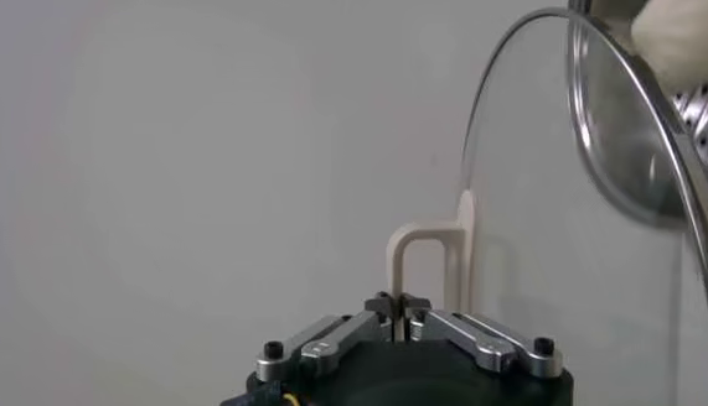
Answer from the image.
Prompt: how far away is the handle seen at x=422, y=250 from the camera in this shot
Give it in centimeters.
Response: 53.8 cm

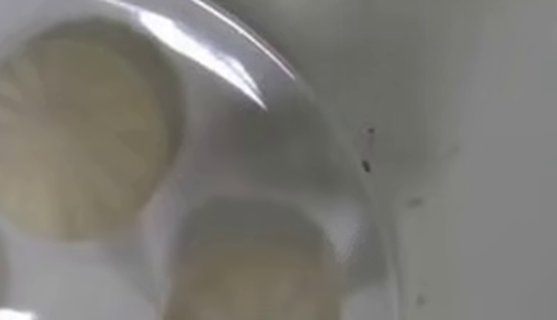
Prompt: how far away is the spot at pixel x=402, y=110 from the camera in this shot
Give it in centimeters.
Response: 27.9 cm

